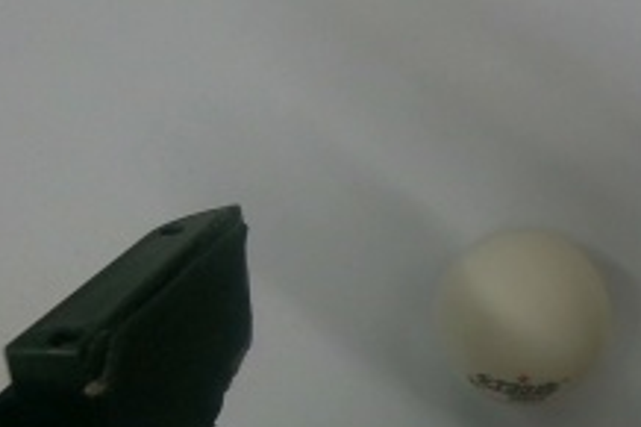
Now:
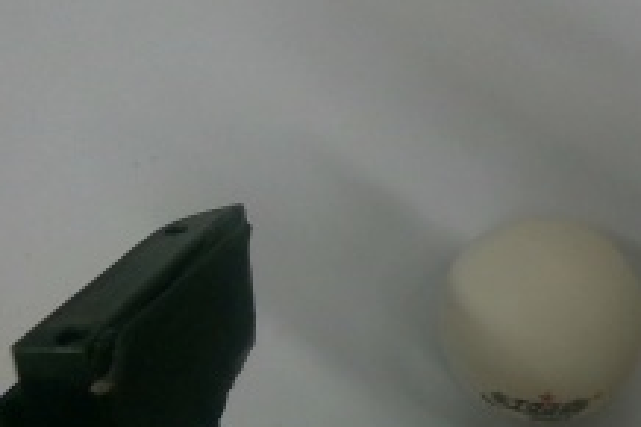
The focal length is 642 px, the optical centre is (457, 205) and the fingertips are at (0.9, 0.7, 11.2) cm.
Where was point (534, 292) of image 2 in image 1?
[516, 290]
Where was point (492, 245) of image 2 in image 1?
[484, 251]
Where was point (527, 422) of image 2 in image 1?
[506, 402]
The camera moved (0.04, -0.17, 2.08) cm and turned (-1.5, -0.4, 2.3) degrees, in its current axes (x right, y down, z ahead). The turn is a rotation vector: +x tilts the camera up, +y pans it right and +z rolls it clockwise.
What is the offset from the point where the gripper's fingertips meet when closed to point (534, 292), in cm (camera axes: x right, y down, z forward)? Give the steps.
In image 1: (516, 290)
Lens distortion: small
Corrected for the turn = (516, 290) rotated by (1.5, 0.4, -2.3) degrees = (523, 270)
Disparity in y = 270 - 292 = -22 px
Pixels from centre = 270 - 205 = 65 px
Depth = (focal length * move down - pixels from centre * move ahead) / disparity = (642 * (-0.17) - 65 * 2.08) / (-22) = (-109.14 - 135.2) / (-22) = -244.34 / (-22) = 11.1 cm
Right of the camera = (x - centre x) * depth / focal length = (534 - 457) * 11.1 / 642 = 1.3 cm
Down from the camera = (y - centre y) * depth / focal length = (292 - 205) * 11.1 / 642 = 1.5 cm
Offset = (right, down, depth) - fingertips = (1.3, 1.5, 11.1) - (0.9, 0.7, 11.2) = (0.4, 0.8, -0.1) cm
Would closing now pinch that exact spot? yes
